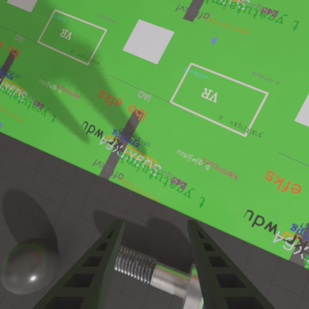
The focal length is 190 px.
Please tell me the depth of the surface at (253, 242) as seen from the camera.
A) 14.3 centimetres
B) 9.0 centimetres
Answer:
A
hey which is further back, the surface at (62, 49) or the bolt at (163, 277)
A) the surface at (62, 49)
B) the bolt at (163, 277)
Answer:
A
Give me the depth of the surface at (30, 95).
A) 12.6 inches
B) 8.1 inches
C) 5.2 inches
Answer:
B
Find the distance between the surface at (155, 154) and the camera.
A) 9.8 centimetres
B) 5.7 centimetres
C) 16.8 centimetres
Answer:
C
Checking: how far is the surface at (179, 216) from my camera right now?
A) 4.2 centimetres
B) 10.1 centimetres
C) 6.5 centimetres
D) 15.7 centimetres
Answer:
D
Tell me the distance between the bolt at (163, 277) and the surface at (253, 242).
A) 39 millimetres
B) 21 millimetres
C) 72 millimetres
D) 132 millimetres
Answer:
C
